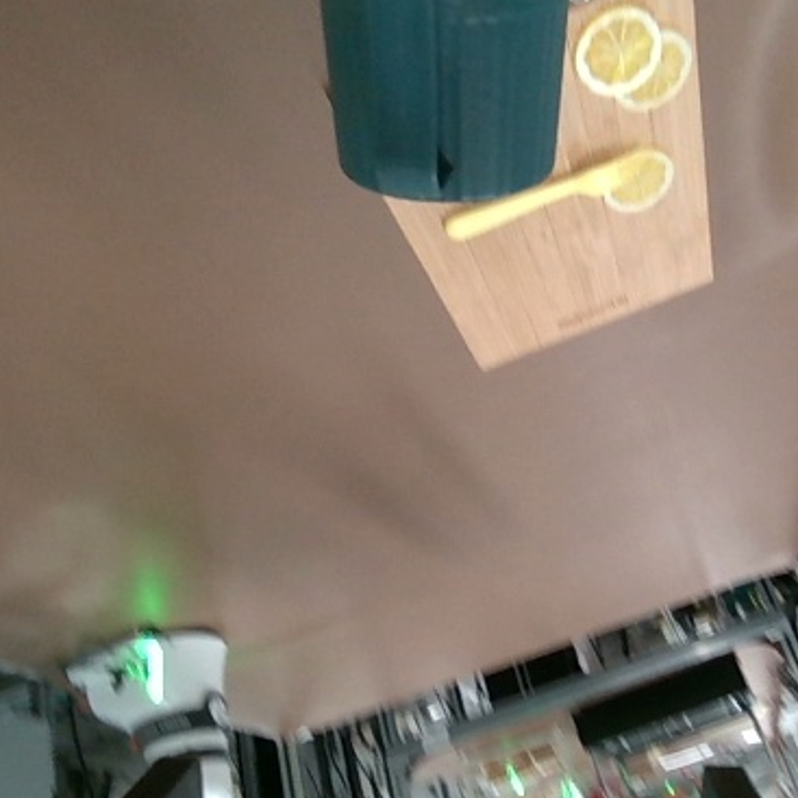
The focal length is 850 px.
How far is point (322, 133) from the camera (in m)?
0.562
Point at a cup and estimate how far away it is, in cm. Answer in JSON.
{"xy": [442, 68], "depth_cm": 23.5}
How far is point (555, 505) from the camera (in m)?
1.181
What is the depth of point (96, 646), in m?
1.159
